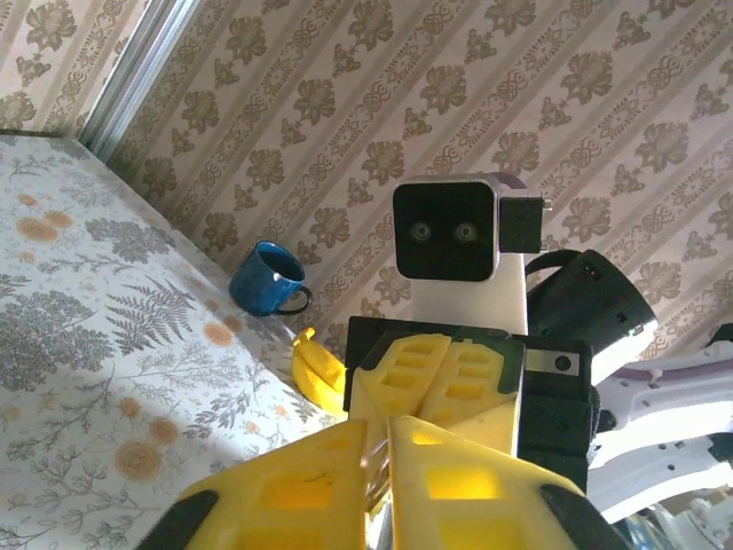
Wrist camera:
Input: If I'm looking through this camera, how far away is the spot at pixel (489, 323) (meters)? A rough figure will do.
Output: 0.20
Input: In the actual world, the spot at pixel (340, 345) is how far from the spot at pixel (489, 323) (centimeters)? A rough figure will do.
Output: 59
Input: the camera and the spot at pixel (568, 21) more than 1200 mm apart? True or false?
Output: false
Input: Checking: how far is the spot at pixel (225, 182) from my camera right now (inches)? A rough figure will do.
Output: 29
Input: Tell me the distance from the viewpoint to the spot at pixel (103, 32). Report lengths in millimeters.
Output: 634
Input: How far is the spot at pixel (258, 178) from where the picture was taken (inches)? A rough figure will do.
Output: 29
